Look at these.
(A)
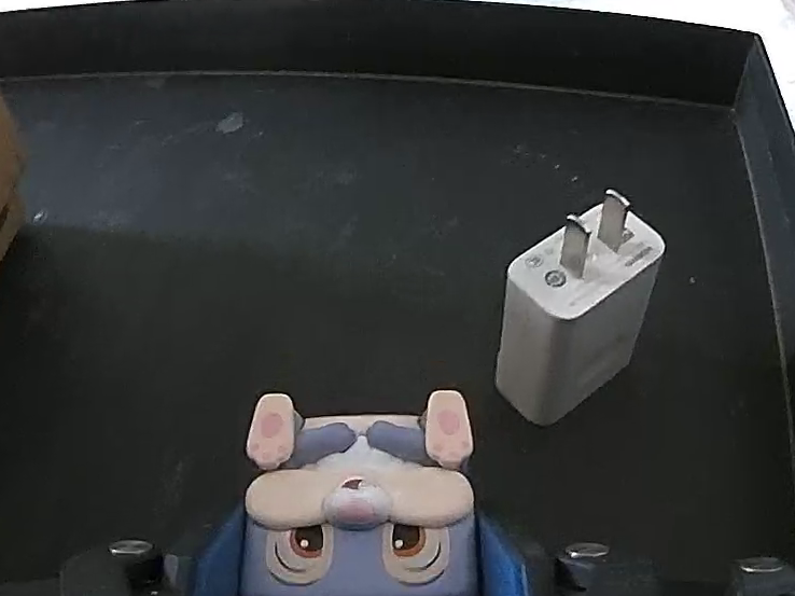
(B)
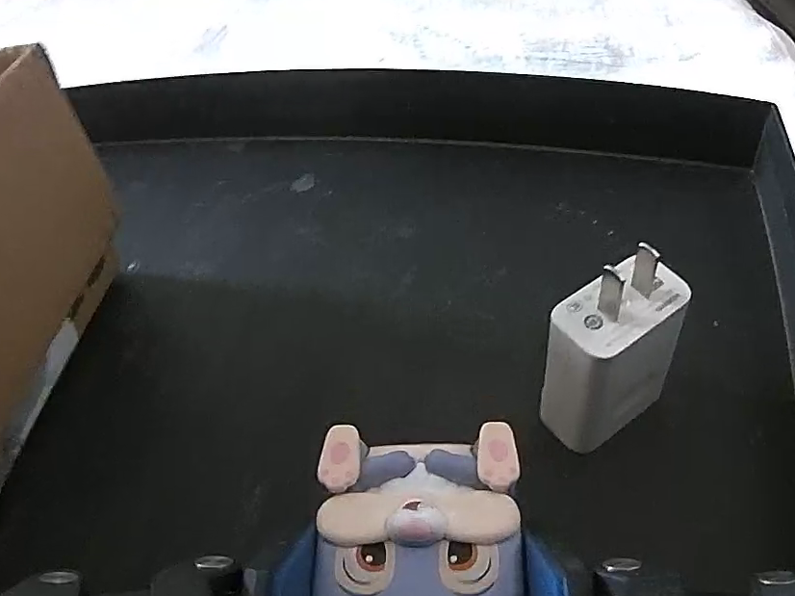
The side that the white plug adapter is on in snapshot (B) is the right.
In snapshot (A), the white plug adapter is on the right.
